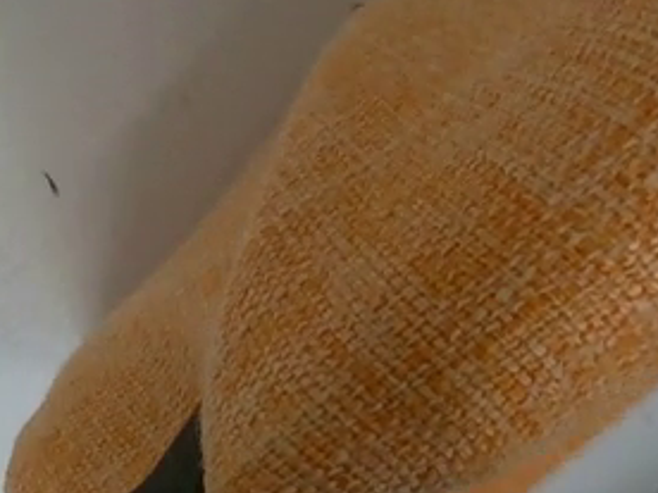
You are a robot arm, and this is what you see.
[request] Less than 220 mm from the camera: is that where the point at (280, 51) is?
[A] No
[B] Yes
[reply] A
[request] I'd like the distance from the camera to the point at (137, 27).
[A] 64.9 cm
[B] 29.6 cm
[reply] B
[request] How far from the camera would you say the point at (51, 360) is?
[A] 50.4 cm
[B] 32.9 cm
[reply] B
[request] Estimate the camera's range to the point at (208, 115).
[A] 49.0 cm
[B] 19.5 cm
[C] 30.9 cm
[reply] C
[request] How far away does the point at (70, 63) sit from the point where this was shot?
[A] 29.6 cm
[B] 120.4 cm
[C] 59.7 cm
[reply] A
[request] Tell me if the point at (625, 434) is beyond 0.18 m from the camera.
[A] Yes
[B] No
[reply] A
